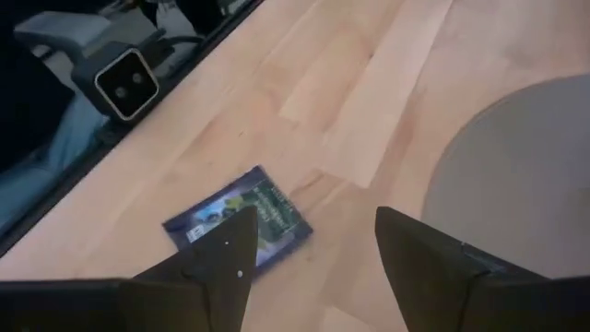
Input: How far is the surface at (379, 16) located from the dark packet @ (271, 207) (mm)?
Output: 247
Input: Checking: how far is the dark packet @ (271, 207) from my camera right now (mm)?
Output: 198
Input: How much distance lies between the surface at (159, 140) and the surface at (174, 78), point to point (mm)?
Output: 72
